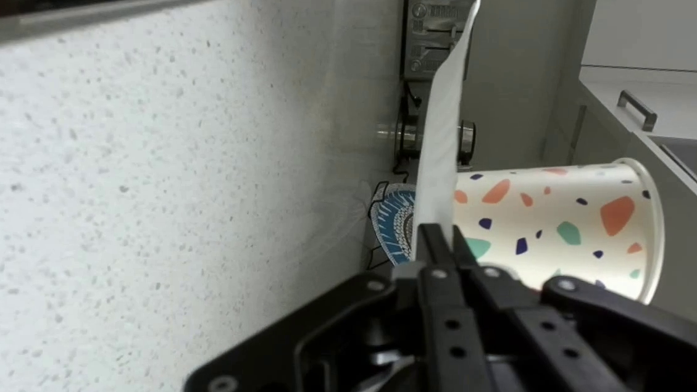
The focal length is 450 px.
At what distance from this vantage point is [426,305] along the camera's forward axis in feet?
0.34

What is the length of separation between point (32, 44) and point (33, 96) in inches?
0.57

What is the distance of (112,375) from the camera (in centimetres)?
17.6

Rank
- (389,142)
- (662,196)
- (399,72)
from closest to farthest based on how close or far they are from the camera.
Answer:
(662,196) → (389,142) → (399,72)

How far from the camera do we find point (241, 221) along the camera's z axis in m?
0.28

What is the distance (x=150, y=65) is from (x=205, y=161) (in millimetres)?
62

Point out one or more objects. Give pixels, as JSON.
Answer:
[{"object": "speckled cream cup", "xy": [561, 220]}]

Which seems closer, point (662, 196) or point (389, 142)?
point (662, 196)

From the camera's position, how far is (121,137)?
16.9 cm

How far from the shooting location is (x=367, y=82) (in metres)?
0.75

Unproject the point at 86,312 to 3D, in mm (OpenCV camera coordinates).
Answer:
(-92, 41, 160)

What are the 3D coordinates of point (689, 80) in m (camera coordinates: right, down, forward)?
(0.919, -0.312, 1.216)

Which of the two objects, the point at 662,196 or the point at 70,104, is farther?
the point at 662,196

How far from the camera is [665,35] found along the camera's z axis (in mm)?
1178

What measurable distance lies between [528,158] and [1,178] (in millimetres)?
1685

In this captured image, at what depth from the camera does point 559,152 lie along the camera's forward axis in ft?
4.65

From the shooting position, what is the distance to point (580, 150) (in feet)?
4.09

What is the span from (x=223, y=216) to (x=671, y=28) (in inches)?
53.60
